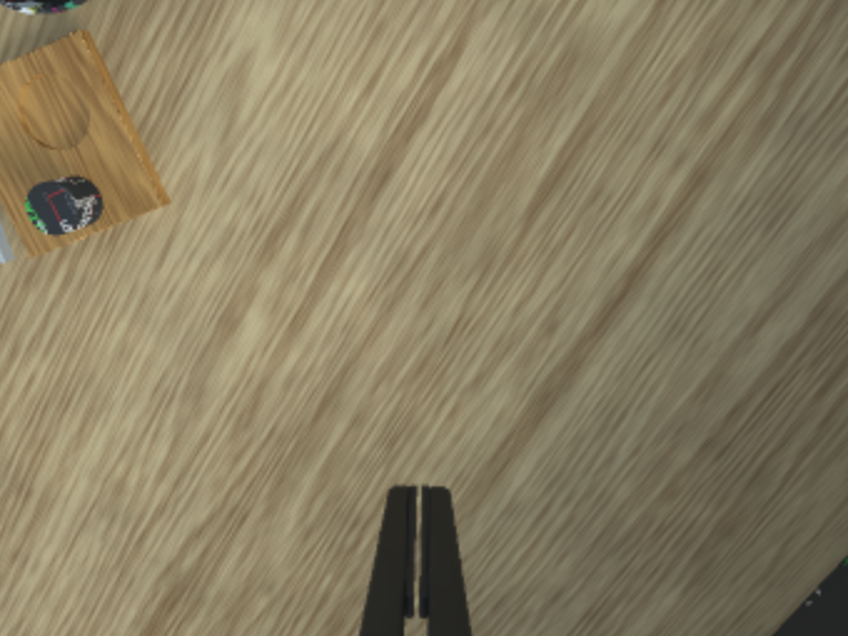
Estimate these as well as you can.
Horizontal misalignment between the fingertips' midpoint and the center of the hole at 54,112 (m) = 0.238
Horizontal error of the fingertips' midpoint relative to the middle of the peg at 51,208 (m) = 0.223
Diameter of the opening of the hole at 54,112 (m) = 0.041
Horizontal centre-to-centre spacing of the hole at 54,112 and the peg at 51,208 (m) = 0.050
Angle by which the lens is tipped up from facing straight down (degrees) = 18
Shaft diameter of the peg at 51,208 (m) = 0.029
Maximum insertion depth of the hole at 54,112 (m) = 0.004
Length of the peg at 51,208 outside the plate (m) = 0.027
